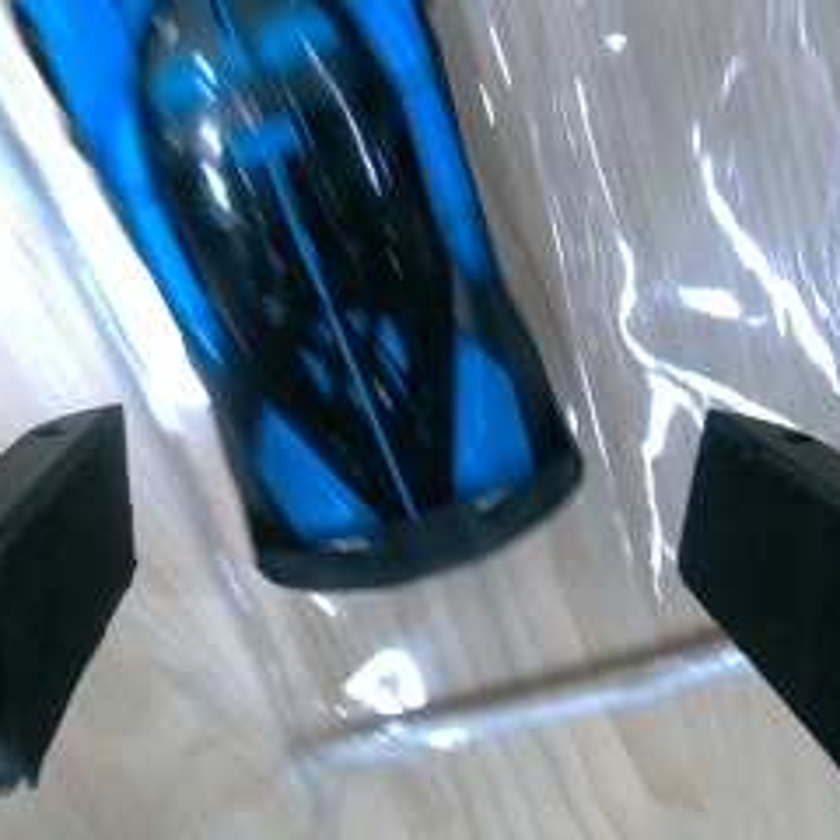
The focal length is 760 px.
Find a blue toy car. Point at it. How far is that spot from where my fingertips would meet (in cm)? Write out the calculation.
Where the fingertips would meet: at (391, 463), depth: about 11.2 cm
Blue toy car: at (257, 110), depth: about 12.9 cm
Ahead = object depth - fingertip depth = 12.9 - 11.2 = 1.7 cm
Right of the fingertips: about -2.1 cm
Down from the fingertips: about -5.9 cm
Distance = sqrt(ahead^2 + right^2 + down^2) = sqrt(1.7^2 + (-2.1)^2 + (-5.9)^2) = 6.5 cm
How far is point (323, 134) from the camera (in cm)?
12.9
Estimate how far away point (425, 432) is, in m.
0.148
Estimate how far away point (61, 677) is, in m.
0.079
